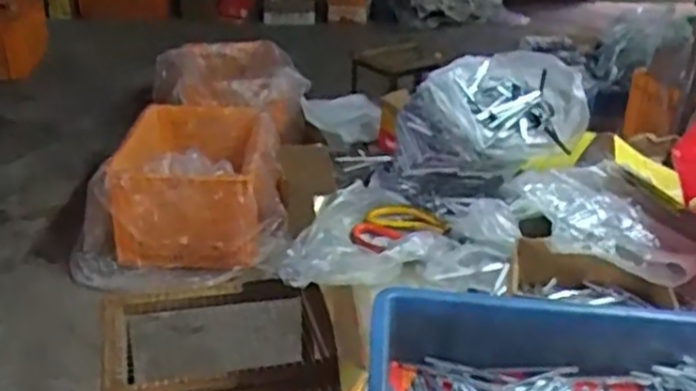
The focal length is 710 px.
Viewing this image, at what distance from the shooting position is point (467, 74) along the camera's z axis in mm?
964

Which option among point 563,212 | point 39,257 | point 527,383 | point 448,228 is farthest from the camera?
point 39,257

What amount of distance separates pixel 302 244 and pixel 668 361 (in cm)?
42.2

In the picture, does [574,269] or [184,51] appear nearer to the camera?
[574,269]

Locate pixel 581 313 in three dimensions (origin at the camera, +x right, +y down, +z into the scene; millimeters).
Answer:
(209, 105, 632)

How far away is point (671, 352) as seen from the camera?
0.640 meters

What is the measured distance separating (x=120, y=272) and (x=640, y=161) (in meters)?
1.308

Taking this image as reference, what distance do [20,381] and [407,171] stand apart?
1023 millimetres

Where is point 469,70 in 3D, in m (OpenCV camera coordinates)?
(0.167, -0.171, 0.972)

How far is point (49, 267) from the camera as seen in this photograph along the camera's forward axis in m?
1.810

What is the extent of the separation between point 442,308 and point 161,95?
7.289 ft

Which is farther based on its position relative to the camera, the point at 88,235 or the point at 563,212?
the point at 88,235

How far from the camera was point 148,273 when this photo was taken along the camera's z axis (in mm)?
1819

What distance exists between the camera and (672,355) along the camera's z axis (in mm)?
642

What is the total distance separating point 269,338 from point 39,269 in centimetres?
68.9

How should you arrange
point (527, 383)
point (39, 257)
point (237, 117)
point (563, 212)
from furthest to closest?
point (237, 117) > point (39, 257) > point (563, 212) > point (527, 383)

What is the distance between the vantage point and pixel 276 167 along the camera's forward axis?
73.60 inches

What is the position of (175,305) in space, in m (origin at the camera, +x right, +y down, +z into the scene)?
(-0.280, 0.180, 1.149)

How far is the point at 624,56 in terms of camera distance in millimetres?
1976

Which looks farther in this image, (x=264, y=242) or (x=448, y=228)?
(x=264, y=242)

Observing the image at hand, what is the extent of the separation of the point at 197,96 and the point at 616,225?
195.9 centimetres

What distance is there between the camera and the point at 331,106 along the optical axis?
260.8cm

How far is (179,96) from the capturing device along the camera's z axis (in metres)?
2.560
